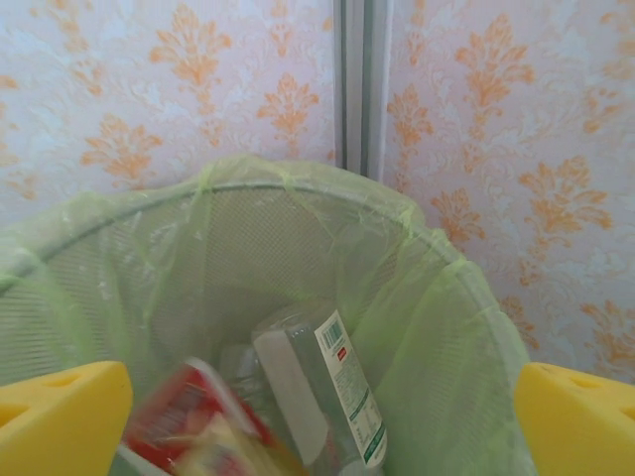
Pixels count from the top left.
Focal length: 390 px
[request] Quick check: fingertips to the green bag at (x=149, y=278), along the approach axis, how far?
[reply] About 157 mm, forward only.
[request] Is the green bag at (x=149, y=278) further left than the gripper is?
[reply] yep
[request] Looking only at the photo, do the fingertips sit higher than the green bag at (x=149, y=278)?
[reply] Nope.
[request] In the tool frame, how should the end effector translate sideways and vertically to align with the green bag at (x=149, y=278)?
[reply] Move the gripper 119 mm to the left and 70 mm down.
